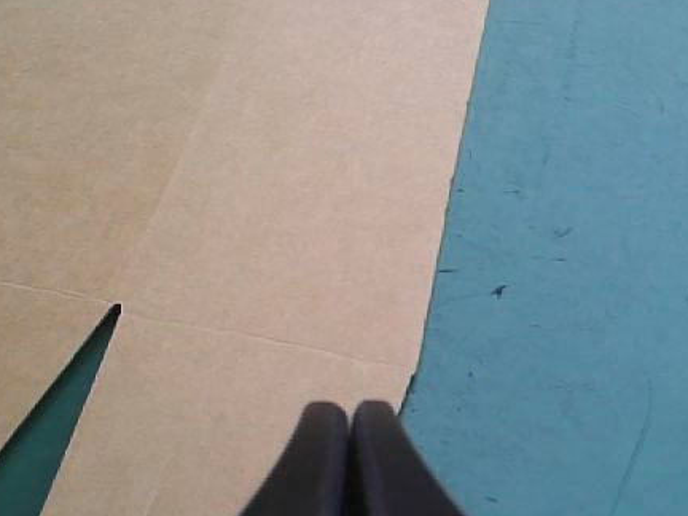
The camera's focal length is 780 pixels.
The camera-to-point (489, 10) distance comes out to 33 cm.
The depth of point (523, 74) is 31 cm.
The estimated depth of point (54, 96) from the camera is 31 cm.
